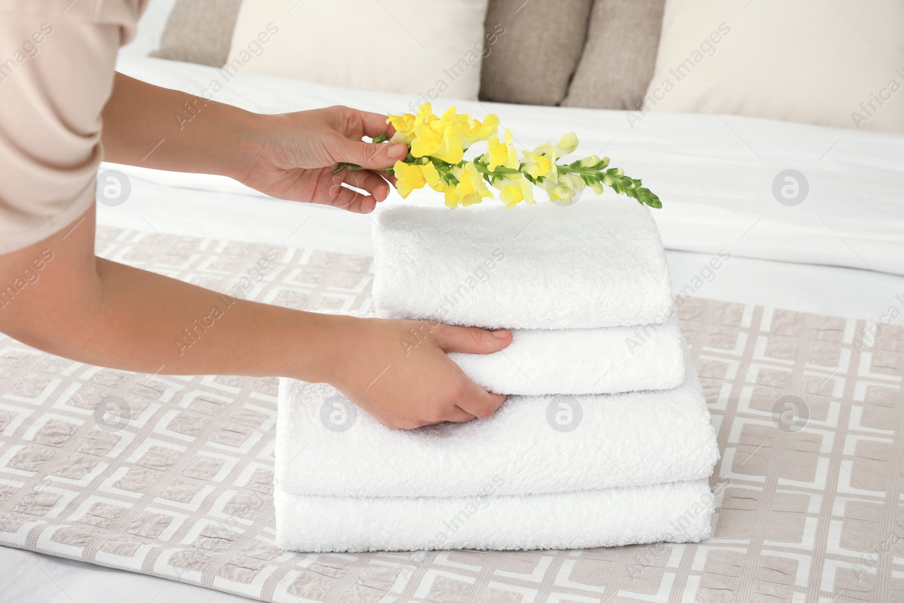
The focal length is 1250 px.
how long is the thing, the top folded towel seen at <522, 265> 0.235 metres
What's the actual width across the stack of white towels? 0.358 metres
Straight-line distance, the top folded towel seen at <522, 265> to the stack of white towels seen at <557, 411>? 0.122 metres
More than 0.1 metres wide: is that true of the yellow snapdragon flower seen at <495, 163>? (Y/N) N
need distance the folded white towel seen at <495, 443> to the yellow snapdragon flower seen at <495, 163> 0.225 metres
